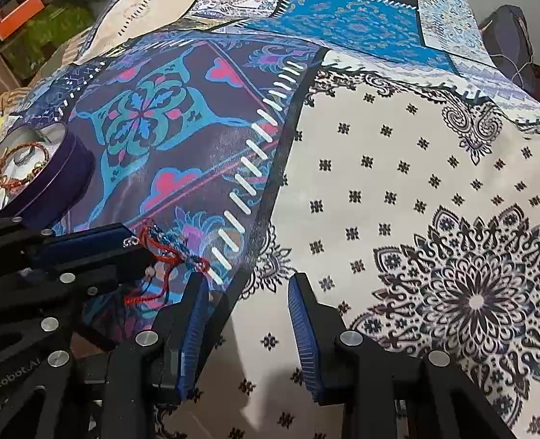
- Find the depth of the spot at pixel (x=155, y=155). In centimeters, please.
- roughly 16.6 centimeters
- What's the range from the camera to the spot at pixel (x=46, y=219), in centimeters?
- roughly 15.5 centimeters
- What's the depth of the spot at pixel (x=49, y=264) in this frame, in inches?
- roughly 4.5 inches
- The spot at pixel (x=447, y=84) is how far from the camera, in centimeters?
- roughly 16.5 centimeters
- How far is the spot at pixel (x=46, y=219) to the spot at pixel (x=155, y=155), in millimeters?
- roughly 88 millimeters
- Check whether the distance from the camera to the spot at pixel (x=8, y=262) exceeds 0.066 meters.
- yes
